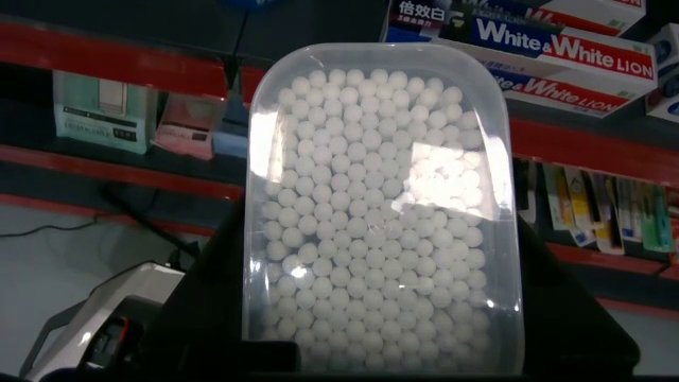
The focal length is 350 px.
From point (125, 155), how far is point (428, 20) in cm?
65.1

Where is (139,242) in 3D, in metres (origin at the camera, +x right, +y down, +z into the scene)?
(-0.617, 0.155, 1.102)

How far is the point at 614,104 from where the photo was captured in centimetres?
30.2

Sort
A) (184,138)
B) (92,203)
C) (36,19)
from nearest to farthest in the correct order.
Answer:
(36,19)
(184,138)
(92,203)

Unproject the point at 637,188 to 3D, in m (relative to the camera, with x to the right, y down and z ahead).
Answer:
(0.676, -0.013, 0.757)

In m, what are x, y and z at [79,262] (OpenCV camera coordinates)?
(-0.806, 0.218, 1.097)

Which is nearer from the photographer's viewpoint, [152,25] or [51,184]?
[152,25]

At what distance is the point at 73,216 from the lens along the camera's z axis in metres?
1.124

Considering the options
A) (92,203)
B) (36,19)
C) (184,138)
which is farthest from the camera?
(92,203)

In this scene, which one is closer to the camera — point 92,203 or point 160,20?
point 160,20

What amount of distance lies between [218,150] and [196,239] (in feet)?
1.676

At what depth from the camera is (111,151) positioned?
2.275 feet

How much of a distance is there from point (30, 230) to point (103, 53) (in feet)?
3.748

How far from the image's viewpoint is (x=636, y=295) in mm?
1027

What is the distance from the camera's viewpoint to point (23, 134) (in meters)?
0.696

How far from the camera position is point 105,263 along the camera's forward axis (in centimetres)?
109.3

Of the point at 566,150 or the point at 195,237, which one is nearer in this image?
the point at 566,150

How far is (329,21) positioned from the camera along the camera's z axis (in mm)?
332

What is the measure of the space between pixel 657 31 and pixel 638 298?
1022mm

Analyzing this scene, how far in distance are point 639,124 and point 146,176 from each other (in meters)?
0.779

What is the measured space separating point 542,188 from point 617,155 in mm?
437

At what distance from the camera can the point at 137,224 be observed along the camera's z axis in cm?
109.1

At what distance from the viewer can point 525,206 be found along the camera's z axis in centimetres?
71.7
